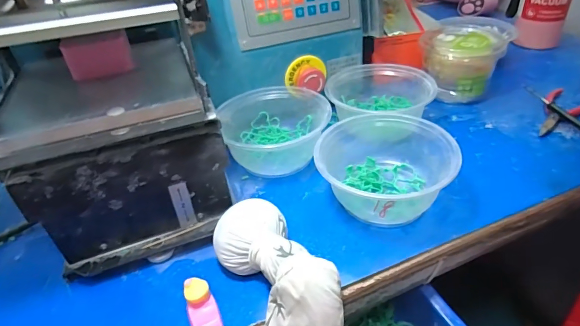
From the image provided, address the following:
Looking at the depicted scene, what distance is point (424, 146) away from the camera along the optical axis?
1.287 feet

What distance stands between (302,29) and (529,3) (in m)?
0.430

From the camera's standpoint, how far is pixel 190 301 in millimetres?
307

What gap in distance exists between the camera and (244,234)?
322mm

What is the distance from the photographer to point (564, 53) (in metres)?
0.628

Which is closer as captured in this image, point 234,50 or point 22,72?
point 22,72

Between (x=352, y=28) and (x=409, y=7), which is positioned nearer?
(x=352, y=28)

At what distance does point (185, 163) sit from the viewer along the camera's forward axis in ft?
1.066

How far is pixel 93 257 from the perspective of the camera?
1.155ft

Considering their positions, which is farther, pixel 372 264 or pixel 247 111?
pixel 247 111

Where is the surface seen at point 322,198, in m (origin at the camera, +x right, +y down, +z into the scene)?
(0.035, 0.038, 0.402)

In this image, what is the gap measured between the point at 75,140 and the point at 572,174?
46.4 cm

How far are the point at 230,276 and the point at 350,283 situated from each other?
0.340 ft

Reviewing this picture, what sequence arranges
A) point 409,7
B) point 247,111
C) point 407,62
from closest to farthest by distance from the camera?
point 247,111 → point 407,62 → point 409,7

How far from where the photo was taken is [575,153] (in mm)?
419

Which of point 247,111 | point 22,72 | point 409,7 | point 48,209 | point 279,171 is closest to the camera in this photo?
point 48,209

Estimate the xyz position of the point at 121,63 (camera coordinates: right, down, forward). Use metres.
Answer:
(-0.141, -0.084, 0.325)

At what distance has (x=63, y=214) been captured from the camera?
318 mm

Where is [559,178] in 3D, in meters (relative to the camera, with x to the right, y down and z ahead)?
(0.288, 0.017, 0.389)

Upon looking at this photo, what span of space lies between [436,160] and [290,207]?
0.516 feet

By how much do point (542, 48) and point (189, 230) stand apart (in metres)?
0.674

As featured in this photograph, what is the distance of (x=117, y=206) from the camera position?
1.082 ft

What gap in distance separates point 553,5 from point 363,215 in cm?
52.6
